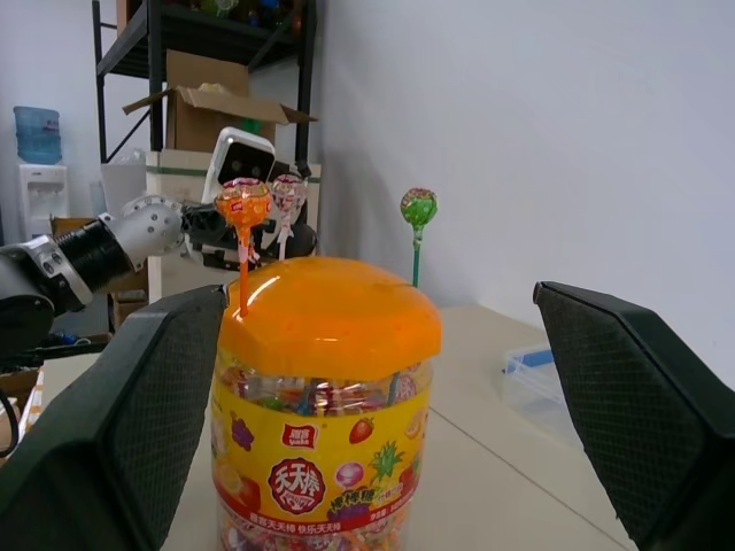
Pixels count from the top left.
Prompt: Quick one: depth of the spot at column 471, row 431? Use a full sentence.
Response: Seen from the camera, the spot at column 471, row 431 lies at a depth of 48.4 centimeters.

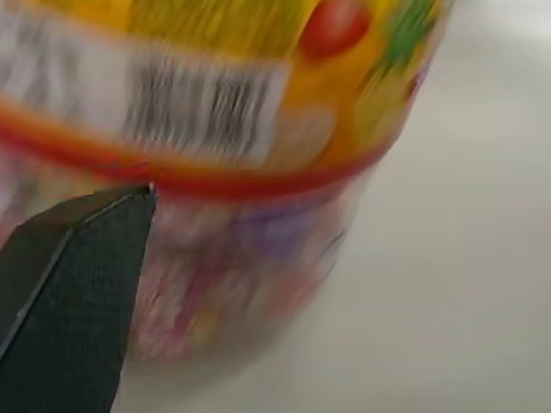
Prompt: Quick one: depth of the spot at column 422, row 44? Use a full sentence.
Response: Seen from the camera, the spot at column 422, row 44 lies at a depth of 12.8 centimeters.

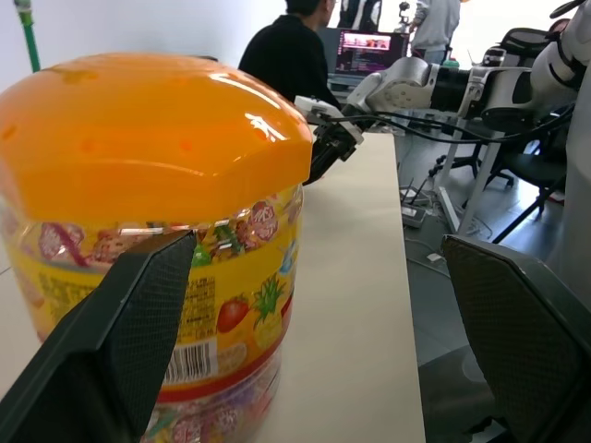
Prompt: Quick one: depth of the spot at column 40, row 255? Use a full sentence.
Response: Seen from the camera, the spot at column 40, row 255 lies at a depth of 12.0 centimeters.

